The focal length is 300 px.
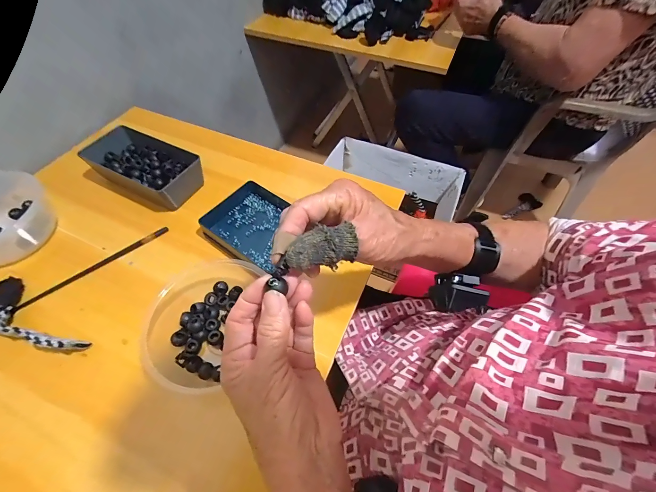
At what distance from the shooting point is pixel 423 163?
88.7 centimetres

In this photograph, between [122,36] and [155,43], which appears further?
[155,43]

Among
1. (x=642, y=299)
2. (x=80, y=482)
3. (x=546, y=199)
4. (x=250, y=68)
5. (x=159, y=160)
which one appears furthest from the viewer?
(x=546, y=199)

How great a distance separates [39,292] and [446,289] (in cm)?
50.0

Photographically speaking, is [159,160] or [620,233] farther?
[159,160]

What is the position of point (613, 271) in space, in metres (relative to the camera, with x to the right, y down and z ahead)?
(0.200, 0.018, 0.207)

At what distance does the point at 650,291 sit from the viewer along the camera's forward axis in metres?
0.182

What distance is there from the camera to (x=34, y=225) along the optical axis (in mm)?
440

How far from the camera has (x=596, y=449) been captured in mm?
163

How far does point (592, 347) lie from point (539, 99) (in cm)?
77.0

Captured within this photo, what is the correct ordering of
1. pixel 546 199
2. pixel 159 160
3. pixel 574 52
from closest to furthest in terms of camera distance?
pixel 159 160, pixel 574 52, pixel 546 199

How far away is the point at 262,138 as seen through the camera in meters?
1.003

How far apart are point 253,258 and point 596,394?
36.1 centimetres

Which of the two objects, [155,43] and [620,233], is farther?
[155,43]

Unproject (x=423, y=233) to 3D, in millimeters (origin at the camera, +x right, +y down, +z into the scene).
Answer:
(85, -11, 263)

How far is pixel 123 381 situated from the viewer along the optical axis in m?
0.332

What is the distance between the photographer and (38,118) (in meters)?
0.604

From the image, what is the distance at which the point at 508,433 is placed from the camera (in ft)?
0.634

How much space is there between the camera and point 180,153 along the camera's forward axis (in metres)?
0.485

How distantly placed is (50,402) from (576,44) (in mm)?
960

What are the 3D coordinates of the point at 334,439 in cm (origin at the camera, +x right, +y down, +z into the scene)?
(0.4, 13.0, 19.9)

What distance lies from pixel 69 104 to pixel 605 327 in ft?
2.968

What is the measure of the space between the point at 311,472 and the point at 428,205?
894mm
